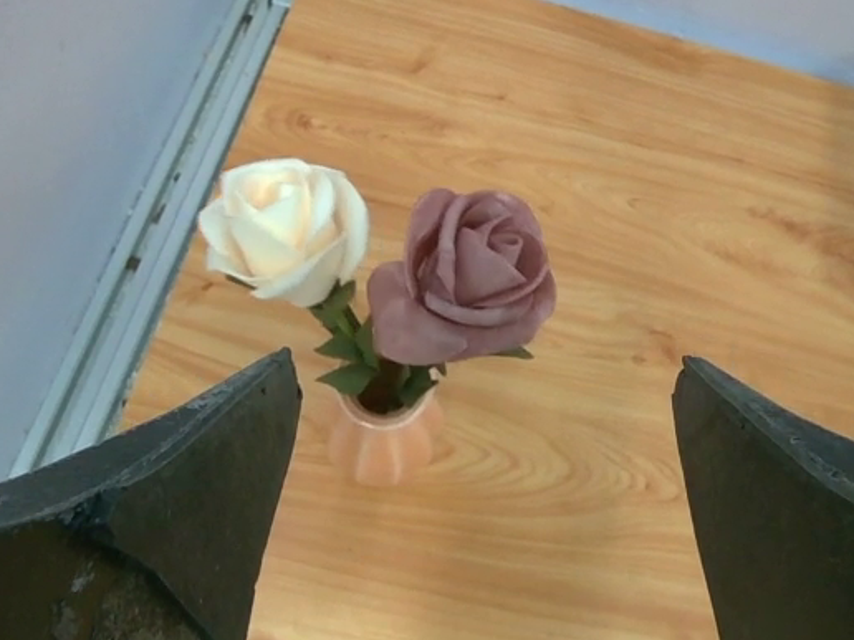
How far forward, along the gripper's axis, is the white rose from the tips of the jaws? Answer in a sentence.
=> To be level with the white rose, the gripper must still advance 53 millimeters.
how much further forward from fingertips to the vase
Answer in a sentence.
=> Along the gripper's pointing direction, the vase lies ahead of the fingertips by 51 millimeters.
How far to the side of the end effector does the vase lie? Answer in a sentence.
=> The arm's lateral step to align the jaws with the vase is 44 millimeters left.
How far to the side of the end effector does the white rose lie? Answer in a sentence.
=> The left/right displacement of the white rose relative to the tool tip is 56 millimeters left.
